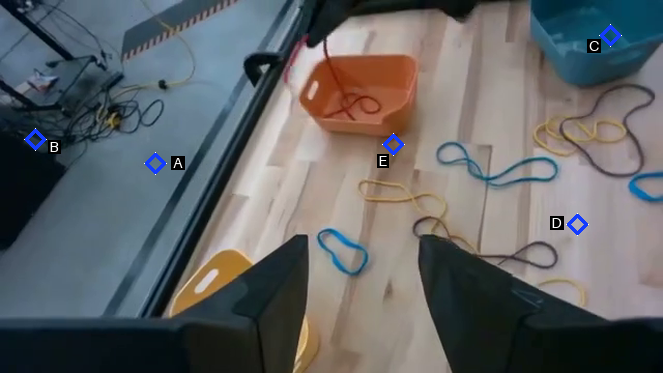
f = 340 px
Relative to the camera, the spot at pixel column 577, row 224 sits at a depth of 33.2 cm.
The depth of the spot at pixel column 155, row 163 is 199.9 cm.
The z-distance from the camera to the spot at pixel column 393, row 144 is 45.1 cm.
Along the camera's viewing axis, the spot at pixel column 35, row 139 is 231.8 cm out.
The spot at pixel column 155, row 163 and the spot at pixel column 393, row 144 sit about 193.0 cm from each other.
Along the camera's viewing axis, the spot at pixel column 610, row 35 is 42.7 cm out.
